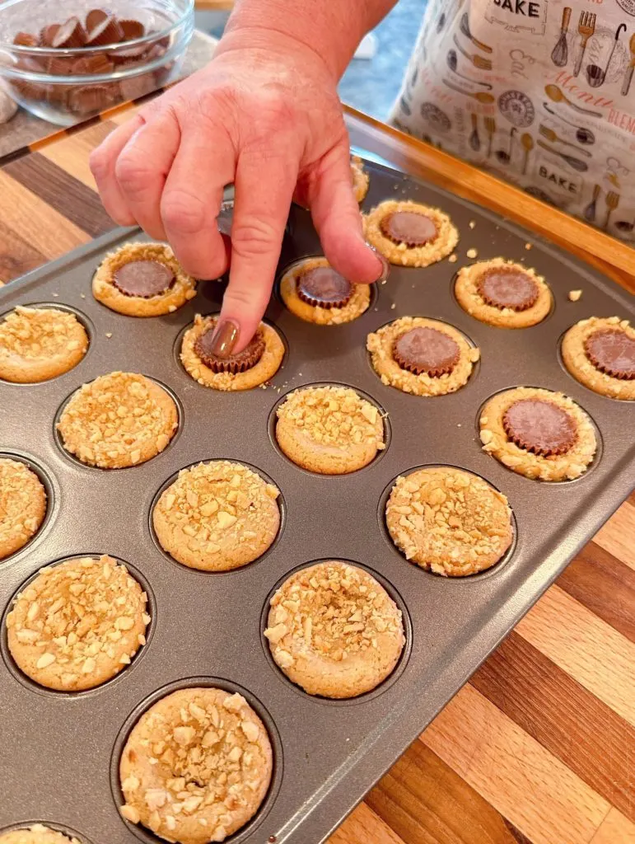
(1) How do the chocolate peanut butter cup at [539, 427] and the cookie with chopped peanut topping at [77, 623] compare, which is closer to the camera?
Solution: the cookie with chopped peanut topping
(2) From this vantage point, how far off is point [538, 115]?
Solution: about 41.8 cm
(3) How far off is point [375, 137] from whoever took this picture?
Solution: about 45.8 cm
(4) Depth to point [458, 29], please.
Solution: about 41.9 cm
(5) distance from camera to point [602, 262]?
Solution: about 41.5 cm
